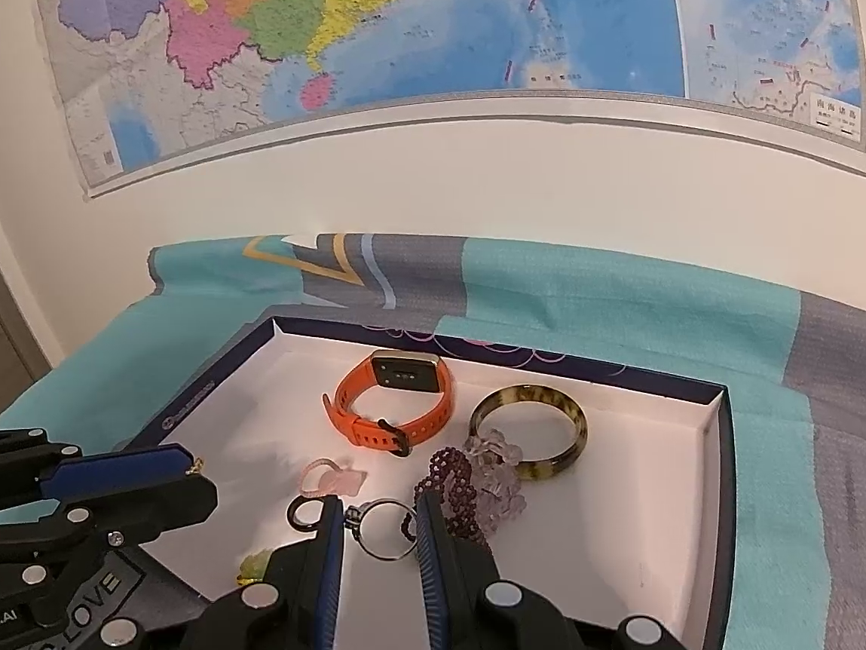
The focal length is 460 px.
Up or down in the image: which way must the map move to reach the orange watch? Down
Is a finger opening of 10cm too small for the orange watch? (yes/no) No
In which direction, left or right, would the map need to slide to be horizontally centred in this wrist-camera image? Right
